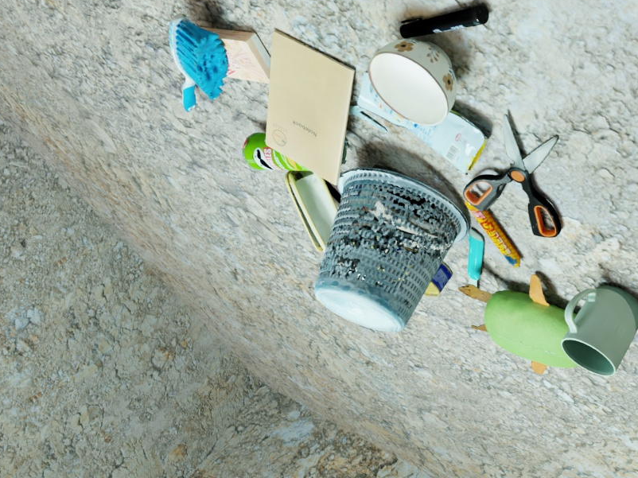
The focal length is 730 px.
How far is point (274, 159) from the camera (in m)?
1.214
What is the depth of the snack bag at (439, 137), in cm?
97.3
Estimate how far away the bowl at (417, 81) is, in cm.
87.8
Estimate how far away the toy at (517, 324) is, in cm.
120.2
